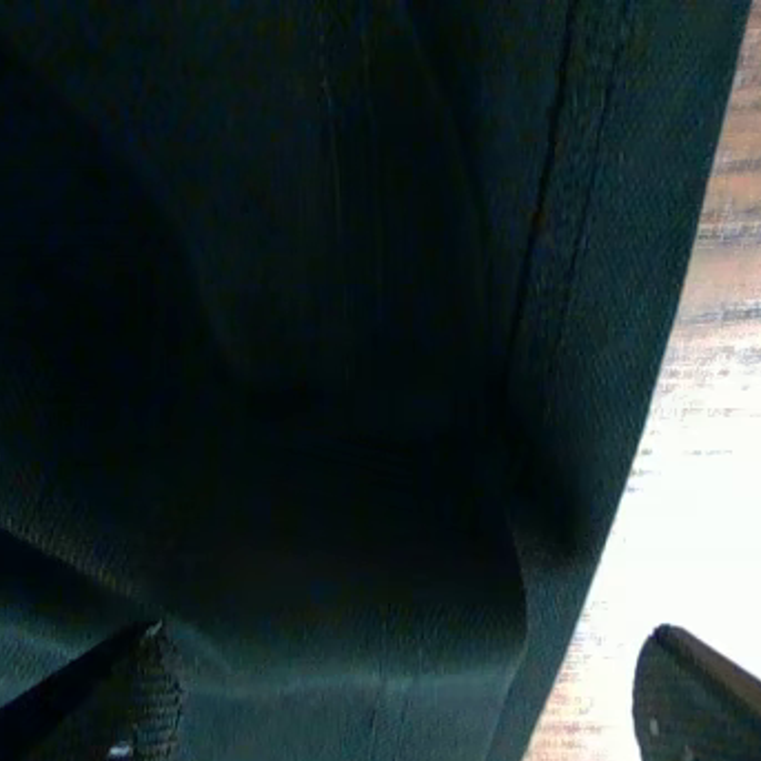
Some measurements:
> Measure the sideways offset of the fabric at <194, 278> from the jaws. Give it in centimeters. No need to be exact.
left by 3
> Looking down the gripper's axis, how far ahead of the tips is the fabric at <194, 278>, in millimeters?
23
